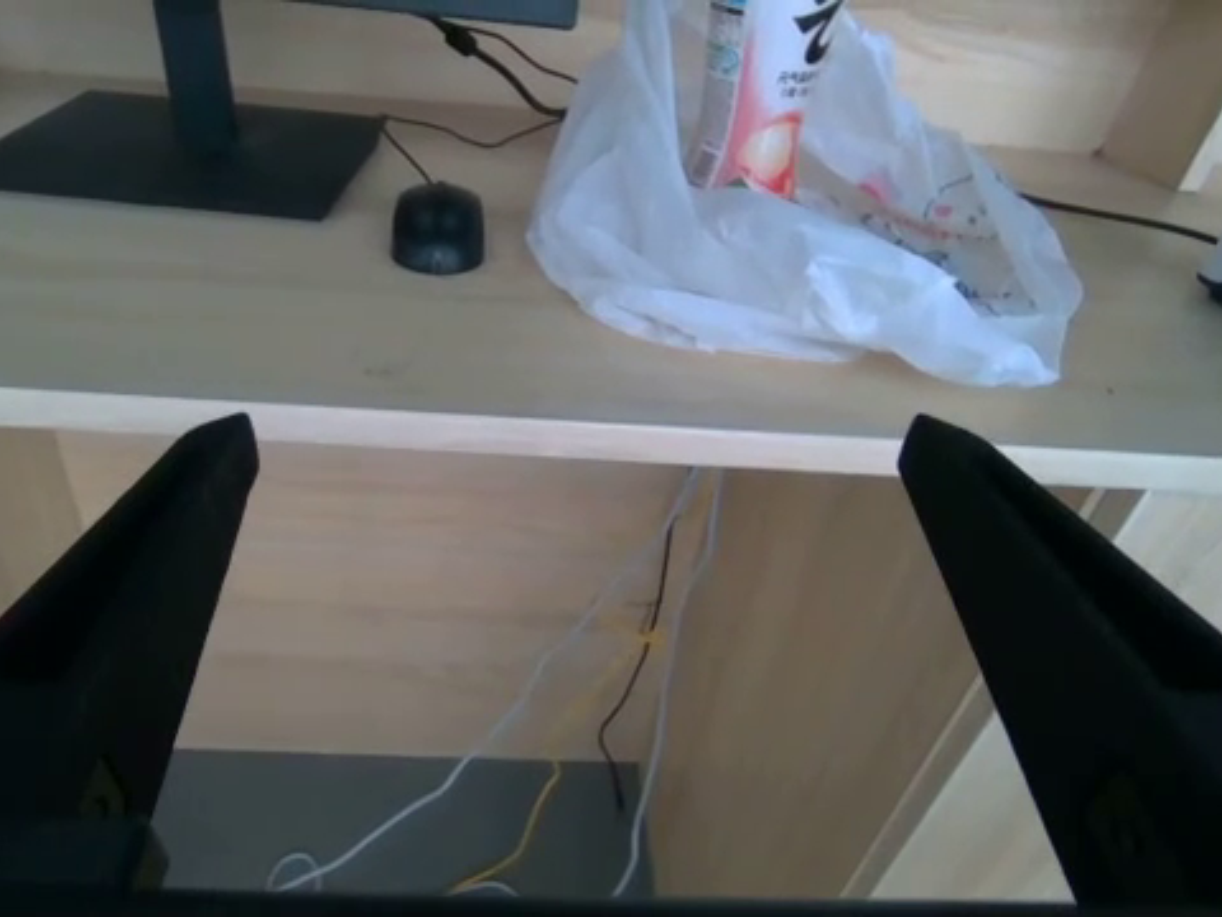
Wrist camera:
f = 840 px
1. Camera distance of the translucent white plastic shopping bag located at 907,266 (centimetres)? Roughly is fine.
Approx. 34 cm.
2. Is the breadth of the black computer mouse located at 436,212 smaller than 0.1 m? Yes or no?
Yes.
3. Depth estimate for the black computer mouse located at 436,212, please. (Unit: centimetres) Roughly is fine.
Approx. 46 cm.
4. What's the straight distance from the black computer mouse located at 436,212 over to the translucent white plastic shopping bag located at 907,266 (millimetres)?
Approx. 244 mm.
